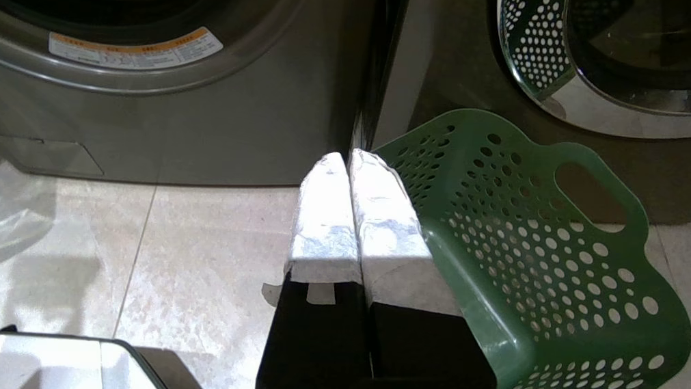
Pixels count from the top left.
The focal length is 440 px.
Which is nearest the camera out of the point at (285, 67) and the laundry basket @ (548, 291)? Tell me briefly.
The point at (285, 67), by the look of it.
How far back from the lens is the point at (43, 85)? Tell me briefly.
Somewhere near 601 mm.
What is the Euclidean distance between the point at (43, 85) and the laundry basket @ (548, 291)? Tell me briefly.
About 822 mm.
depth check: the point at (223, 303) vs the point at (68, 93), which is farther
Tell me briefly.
The point at (223, 303) is deeper.
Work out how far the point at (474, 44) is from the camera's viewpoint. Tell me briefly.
The camera is 541 mm from the point at (474, 44).
